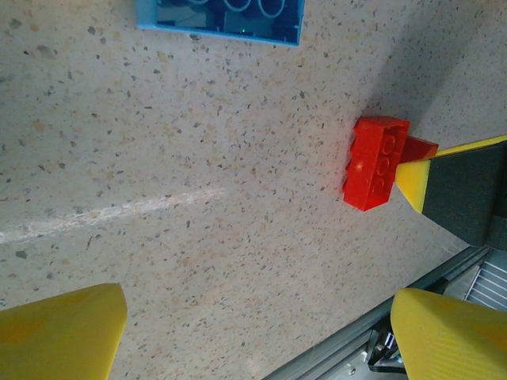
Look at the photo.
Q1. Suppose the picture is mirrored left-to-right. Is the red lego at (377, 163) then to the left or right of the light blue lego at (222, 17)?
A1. Left

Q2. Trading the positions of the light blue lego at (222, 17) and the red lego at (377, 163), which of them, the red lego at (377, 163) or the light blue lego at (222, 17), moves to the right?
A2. The light blue lego

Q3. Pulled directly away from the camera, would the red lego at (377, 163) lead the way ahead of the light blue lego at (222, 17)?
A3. Yes

